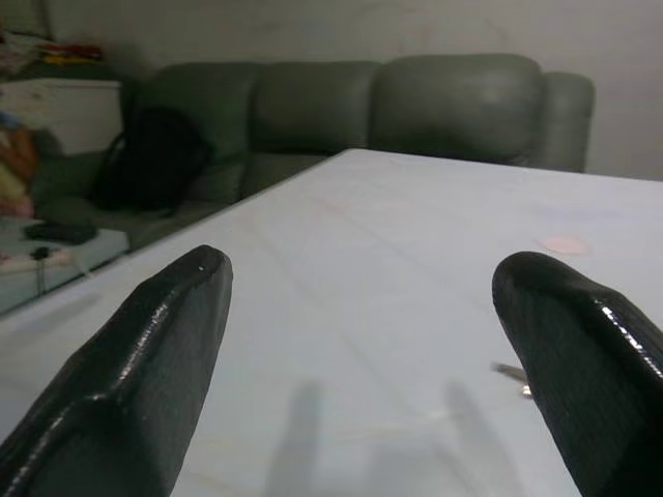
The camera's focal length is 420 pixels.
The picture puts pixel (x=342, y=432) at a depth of 21.0 cm.
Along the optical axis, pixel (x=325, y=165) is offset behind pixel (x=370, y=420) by 60.9 cm.
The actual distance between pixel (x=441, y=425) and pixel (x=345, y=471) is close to 5.7 cm.
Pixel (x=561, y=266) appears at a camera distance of 8.6 cm.
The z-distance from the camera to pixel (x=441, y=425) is 21.5 cm.
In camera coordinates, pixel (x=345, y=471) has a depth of 19.0 cm.
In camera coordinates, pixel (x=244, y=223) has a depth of 48.3 cm.
